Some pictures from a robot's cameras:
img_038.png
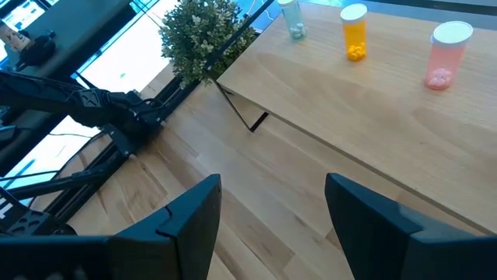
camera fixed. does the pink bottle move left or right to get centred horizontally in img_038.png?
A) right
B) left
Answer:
B
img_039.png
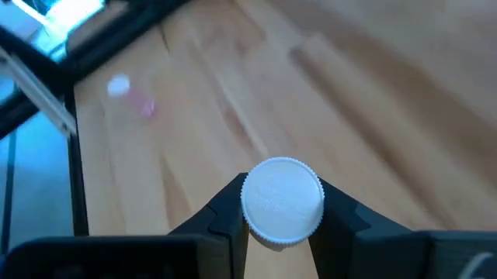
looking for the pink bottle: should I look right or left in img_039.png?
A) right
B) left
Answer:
B
